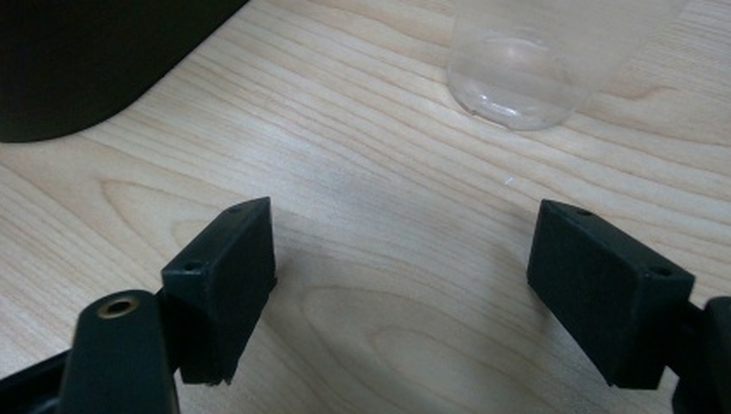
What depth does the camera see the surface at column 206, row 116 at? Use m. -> 0.131 meters
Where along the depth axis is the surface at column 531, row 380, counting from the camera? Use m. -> 0.091 meters
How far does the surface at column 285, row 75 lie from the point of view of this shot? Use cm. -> 14.1 centimeters
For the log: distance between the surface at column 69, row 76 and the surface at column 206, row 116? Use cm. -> 3.9 centimeters
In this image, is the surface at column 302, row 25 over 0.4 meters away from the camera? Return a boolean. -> false
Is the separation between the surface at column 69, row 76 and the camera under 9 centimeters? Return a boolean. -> false
